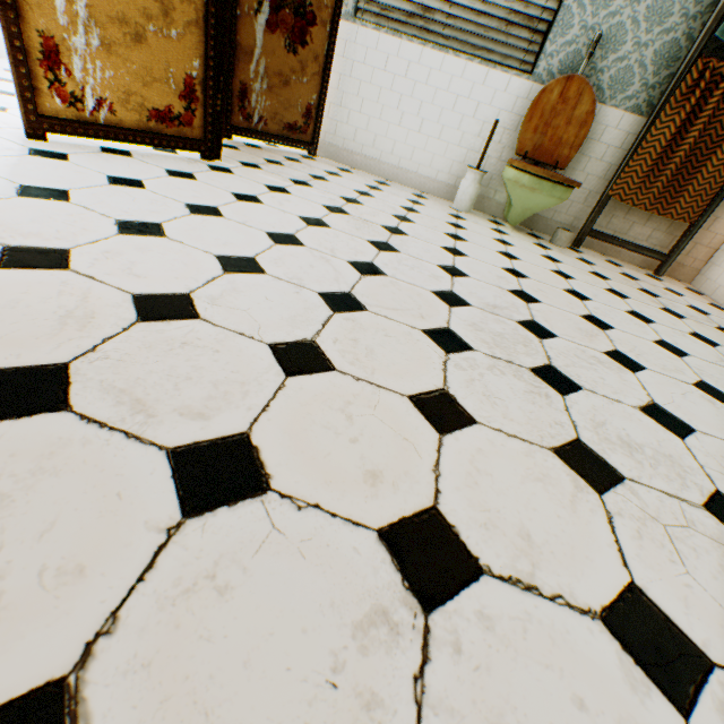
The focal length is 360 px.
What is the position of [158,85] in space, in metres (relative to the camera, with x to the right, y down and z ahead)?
(-1.18, -1.61, 2.11)

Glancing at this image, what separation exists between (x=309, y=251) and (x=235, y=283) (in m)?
0.52

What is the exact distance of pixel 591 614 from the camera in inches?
24.9

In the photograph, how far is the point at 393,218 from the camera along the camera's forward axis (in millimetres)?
2619

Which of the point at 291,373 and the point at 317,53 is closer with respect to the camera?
the point at 291,373

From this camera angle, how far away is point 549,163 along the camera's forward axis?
3438 millimetres

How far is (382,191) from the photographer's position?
3385mm

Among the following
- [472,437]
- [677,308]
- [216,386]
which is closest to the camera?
[216,386]

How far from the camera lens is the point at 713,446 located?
1.22 meters

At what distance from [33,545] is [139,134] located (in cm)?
248

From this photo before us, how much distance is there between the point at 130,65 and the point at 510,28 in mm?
3160

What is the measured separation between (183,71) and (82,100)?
1.94 ft

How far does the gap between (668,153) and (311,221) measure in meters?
3.37

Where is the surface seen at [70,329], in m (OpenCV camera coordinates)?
(-0.68, -0.08, 0.85)

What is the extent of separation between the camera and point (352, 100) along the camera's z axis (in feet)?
12.2

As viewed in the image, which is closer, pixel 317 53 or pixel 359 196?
pixel 359 196

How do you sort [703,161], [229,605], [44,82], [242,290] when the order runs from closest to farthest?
[229,605] → [242,290] → [44,82] → [703,161]

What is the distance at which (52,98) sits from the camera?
1843mm

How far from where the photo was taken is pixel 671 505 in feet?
3.03

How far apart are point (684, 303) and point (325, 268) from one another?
318 centimetres

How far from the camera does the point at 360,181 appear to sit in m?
3.49

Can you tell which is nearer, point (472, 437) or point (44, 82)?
point (472, 437)

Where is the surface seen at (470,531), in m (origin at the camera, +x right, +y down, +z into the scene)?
(0.21, 0.33, 0.70)
